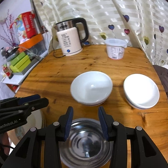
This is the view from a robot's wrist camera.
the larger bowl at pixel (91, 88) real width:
11cm
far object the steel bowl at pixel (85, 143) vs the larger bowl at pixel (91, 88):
the larger bowl
